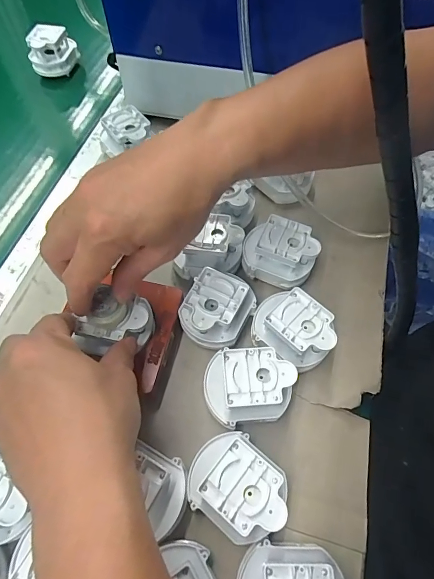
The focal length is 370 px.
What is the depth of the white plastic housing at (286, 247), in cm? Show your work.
Edges: (244, 240), (315, 263)
Physical size ≈ 7.3 cm
Apparent size = √((315 - 244)² + (263 - 240)²) = 75 px
Distance = focal length · physical size / apparent size = 370 · 7.3 / 75 = 36.0 cm
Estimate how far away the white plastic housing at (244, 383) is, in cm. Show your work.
Edges: (203, 380), (297, 380)
Physical size ≈ 7.7 cm
Apparent size = 297 - 203 = 94 px
Distance = focal length · physical size / apparent size = 370 · 7.7 / 94 = 30.3 cm
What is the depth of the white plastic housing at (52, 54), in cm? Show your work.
Edges: (27, 54), (80, 54)
Physical size ≈ 7.5 cm
Apparent size = 80 - 27 = 53 px
Distance = focal length · physical size / apparent size = 370 · 7.5 / 53 = 52.4 cm
